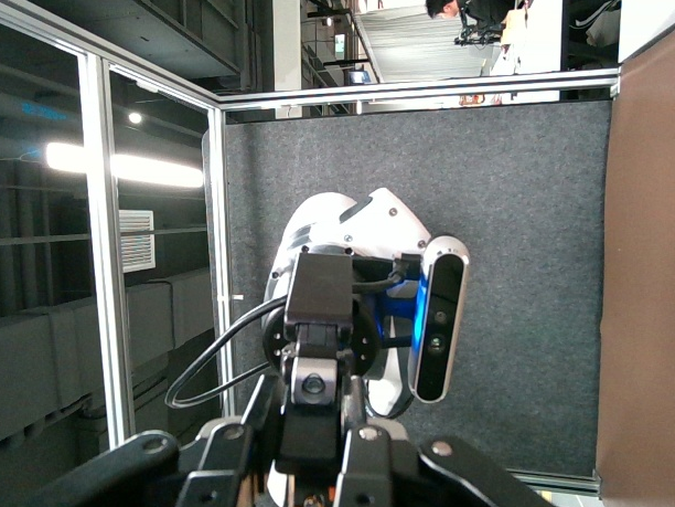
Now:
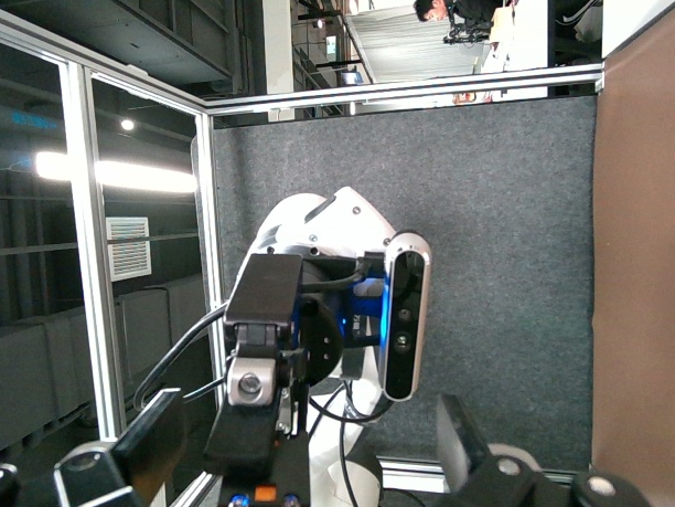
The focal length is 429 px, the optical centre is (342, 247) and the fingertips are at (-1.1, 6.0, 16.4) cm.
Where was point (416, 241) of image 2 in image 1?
[455, 244]
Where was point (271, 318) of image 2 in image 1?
[332, 319]
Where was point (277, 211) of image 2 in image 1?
[303, 209]
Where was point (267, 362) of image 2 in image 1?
[329, 363]
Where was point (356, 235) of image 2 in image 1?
[391, 237]
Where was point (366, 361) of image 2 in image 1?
[389, 362]
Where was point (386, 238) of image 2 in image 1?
[421, 240]
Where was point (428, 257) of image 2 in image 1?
[467, 260]
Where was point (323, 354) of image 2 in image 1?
[361, 354]
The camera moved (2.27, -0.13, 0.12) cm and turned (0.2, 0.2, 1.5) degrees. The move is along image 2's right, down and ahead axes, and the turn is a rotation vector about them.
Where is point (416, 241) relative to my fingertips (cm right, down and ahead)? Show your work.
Same point in image 1: (455, 244)
Lens distortion: small
Without the rotation = (455, 244) rotated by (-0.2, -0.2, -1.5) degrees = (453, 243)
Shift in x = 453 - 416 = 37 px
Pixels from centre = 453 - 342 = 111 px
Depth = (focal length * move right - pixels from centre * move ahead) / shift = (429 * 2.27 - 111 * 0.12) / 37 = (973.83 - 13.32) / 37 = 960.51 / 37 = 26.0 cm
Right of the camera = (x - centre x) * depth / focal length = (416 - 342) * 26.0 / 429 = 4.5 cm
Down from the camera = (y - centre y) * depth / focal length = (241 - 247) * 26.0 / 429 = -0.4 cm
From the fingertips = (right, down, depth) - fingertips = (4.5, -0.4, 26.0) - (-1.1, 6.0, 16.4) = (5.6, -6.4, 9.6) cm
Would the fingertips close on that exact spot? no
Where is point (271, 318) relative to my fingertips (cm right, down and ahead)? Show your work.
Same point in image 1: (332, 319)
Lens distortion: small
Without the rotation = (332, 319) rotated by (-0.2, -0.2, -1.5) degrees = (332, 321)
Shift in x = 332 - 271 = 61 px
Pixels from centre = 332 - 342 = -10 px
Depth = (focal length * move right - pixels from centre * move ahead) / shift = (429 * 2.27 - (-10) * 0.12) / 61 = (973.83 - (-1.2)) / 61 = 975.03 / 61 = 16.0 cm
Right of the camera = (x - centre x) * depth / focal length = (271 - 342) * 16.0 / 429 = -2.6 cm
Down from the camera = (y - centre y) * depth / focal length = (318 - 247) * 16.0 / 429 = 2.6 cm
From the fingertips = (right, down, depth) - fingertips = (-2.6, 2.6, 16.0) - (-1.1, 6.0, 16.4) = (-1.5, -3.4, -0.4) cm
Would the fingertips close on that exact spot? no
